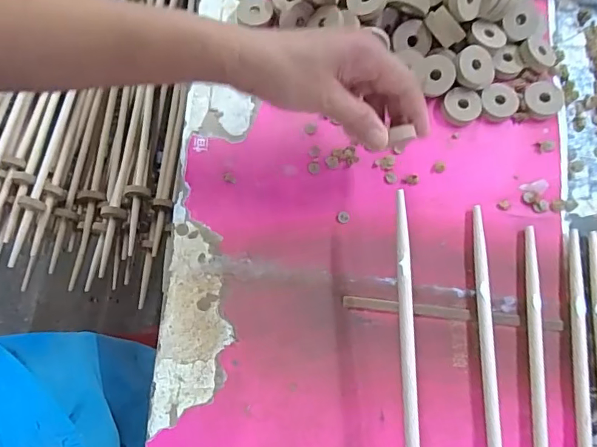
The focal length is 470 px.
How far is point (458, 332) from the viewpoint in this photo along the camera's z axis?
1.328 ft

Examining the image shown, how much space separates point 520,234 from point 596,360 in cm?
12.2

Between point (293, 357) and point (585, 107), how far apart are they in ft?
1.196

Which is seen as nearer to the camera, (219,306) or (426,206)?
(219,306)

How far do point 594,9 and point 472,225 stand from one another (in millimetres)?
264

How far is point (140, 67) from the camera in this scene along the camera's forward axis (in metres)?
0.326

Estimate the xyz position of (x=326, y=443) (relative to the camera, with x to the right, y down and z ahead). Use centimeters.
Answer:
(2.2, 18.0, 36.7)

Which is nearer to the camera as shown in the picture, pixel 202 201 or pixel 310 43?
pixel 310 43

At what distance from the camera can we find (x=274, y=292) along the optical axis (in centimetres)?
40.1

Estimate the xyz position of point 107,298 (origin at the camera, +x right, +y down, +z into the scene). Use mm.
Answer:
(-429, 170, 996)

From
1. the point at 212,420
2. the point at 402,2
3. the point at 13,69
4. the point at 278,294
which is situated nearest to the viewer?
the point at 13,69

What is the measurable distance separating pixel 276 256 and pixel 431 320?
143mm

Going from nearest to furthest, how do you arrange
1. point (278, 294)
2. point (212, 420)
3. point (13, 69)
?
point (13, 69) < point (212, 420) < point (278, 294)

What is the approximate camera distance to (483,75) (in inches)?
18.08

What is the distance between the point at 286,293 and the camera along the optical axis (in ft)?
1.318

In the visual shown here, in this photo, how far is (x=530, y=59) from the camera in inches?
18.89

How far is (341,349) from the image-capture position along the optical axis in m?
0.392

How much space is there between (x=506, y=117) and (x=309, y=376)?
30.1 cm

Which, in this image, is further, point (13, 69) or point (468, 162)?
point (468, 162)

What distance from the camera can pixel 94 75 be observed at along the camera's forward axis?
32.9 cm

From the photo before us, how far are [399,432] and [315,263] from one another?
15.5 centimetres

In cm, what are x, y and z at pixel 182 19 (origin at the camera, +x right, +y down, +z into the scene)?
(-7.8, -13.3, 31.5)

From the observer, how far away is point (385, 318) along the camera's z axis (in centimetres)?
40.2
